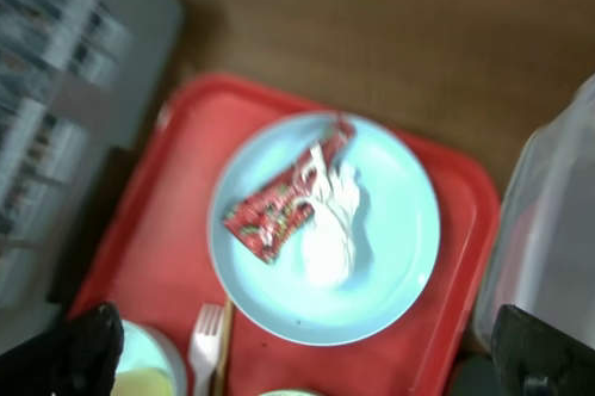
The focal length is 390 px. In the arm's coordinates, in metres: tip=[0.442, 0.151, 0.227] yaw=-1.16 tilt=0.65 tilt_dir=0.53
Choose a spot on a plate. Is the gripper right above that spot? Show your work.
Plate: at (314, 316)
Going straight down, the gripper lands at: (332, 283)
Error right in the image ≈ -0.015 m
Error up in the image ≈ -0.027 m
Image right, in the arm's axes = (cos(yaw), sin(yaw)) = (cos(-1.16), sin(-1.16)) = (0.399, -0.917)
Image up, in the arm's axes = (-sin(yaw), cos(yaw)) = (0.917, 0.399)
Move = error right * image right + error up * image up = -0.015 * (0.399, -0.917) + (-0.027) * (0.917, 0.399) = (-0.031, 0.003) m
New position = tip + move = (0.442, 0.151) + (-0.031, 0.003) = (0.411, 0.154) m
Distance to move = sqrt((-0.031)^2 + 0.003^2) = 0.031 m
Lined up (within 0.02 m)? 0.031 >= 0.02, so no
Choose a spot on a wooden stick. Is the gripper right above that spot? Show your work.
Wooden stick: at (221, 372)
Going straight down, the gripper lands at: (332, 283)
Error right in the image ≈ -0.092 m
Error up in the image ≈ -0.073 m
Image right, in the arm's axes = (cos(yaw), sin(yaw)) = (cos(-1.16), sin(-1.16)) = (0.399, -0.917)
Image up, in the arm's axes = (-sin(yaw), cos(yaw)) = (0.917, 0.399)
Move = error right * image right + error up * image up = -0.092 * (0.399, -0.917) + (-0.073) * (0.917, 0.399) = (-0.104, 0.055) m
New position = tip + move = (0.442, 0.151) + (-0.104, 0.055) = (0.338, 0.206) m
Distance to move = sqrt((-0.104)^2 + 0.055^2) = 0.118 m
Lined up (within 0.02 m)? 0.118 >= 0.02, so no
